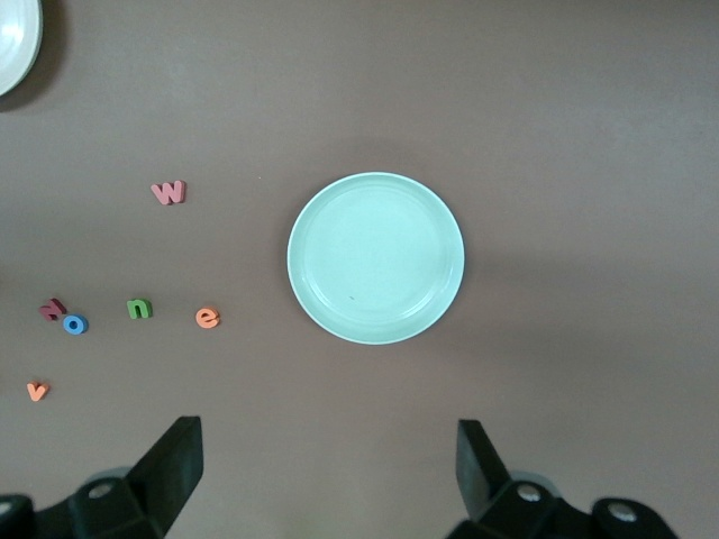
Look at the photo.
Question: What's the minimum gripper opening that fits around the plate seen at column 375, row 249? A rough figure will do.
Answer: Approx. 0.20 meters

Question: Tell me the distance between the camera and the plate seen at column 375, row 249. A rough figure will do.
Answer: Approx. 0.50 meters

